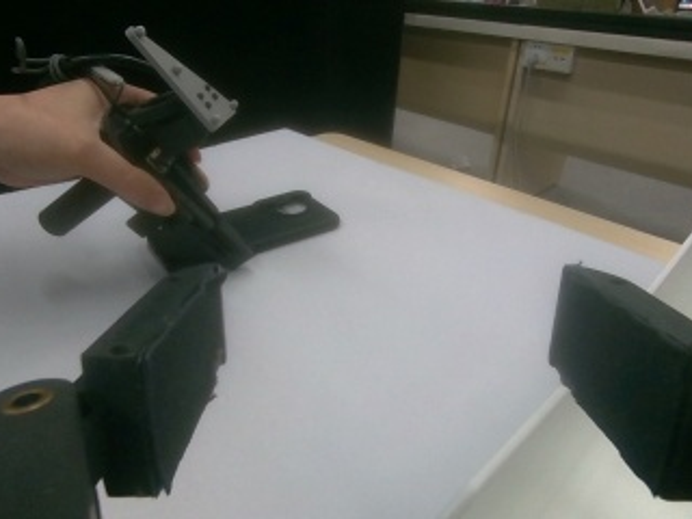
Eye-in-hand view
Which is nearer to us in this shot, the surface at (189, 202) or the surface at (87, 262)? the surface at (189, 202)
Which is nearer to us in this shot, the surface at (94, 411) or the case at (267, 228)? the surface at (94, 411)
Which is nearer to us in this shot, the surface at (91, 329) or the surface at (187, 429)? the surface at (187, 429)
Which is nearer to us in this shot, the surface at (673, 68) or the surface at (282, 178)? the surface at (282, 178)
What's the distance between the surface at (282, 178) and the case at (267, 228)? 14.2 centimeters
